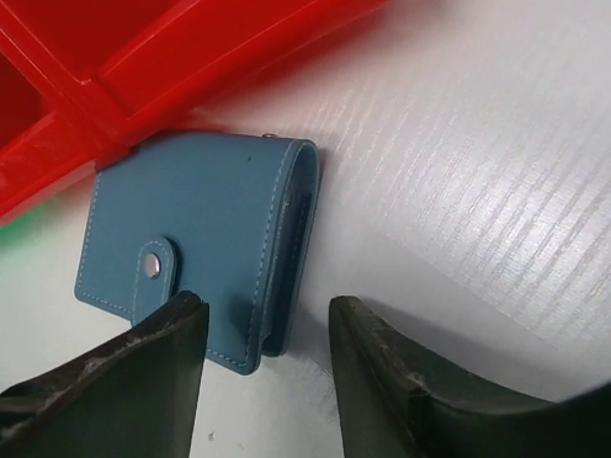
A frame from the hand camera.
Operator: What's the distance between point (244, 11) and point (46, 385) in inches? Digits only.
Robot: 4.3
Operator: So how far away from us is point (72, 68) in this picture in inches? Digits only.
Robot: 6.4
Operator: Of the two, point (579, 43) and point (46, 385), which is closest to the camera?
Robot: point (46, 385)
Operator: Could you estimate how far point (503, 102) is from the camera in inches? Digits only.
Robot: 5.1
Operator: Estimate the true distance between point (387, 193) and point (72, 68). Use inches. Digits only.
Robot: 4.5
